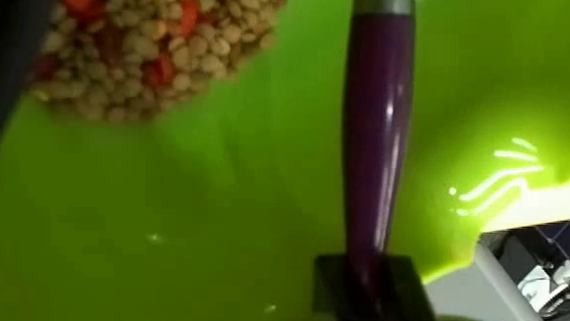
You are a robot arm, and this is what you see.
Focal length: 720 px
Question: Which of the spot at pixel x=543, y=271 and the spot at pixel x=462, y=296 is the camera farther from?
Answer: The spot at pixel x=543, y=271.

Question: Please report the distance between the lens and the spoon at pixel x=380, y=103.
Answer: 0.157 meters.

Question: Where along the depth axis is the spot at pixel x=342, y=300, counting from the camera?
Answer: 0.150 meters.

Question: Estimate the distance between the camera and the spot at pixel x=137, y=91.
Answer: 0.217 meters.

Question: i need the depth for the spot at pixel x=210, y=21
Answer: 0.218 meters.

